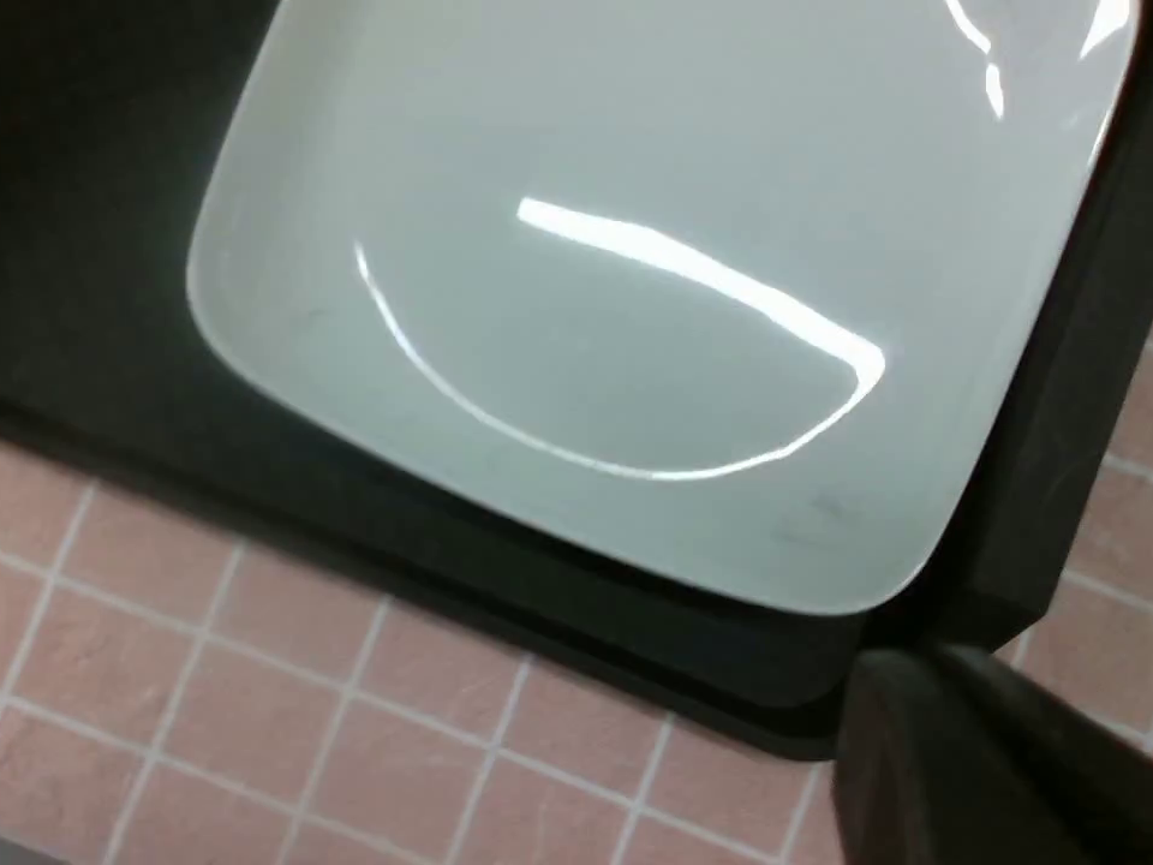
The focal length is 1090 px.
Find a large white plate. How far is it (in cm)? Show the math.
Location: (626, 248)
Endpoints: (259, 59), (1027, 333)
Span in the image = sqrt((1027 - 259)**2 + (333 - 59)**2) = 815 px
Actual span ~ 25.3 cm
Depth = focal length * actual span / span in the image = 1090 * 25.3 / 815 = 33.8 cm
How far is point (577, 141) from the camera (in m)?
0.345
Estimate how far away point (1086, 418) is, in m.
0.333
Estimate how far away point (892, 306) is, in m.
0.349
